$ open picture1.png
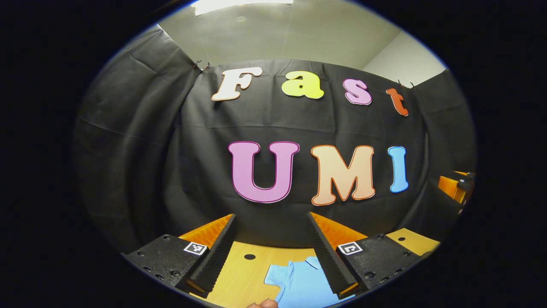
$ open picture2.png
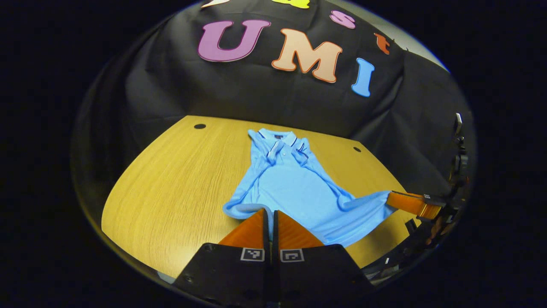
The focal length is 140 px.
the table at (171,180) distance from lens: 10 inches.
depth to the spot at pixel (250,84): 21 inches.
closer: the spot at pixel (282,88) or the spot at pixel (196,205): The spot at pixel (196,205).
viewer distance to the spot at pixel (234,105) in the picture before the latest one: 24 inches.
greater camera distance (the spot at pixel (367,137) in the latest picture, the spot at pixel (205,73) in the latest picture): The spot at pixel (367,137) in the latest picture.
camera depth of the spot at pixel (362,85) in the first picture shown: 24 inches.
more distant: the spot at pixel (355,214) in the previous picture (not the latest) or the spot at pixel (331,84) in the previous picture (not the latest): The spot at pixel (331,84) in the previous picture (not the latest).
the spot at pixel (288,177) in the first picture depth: 21 inches.
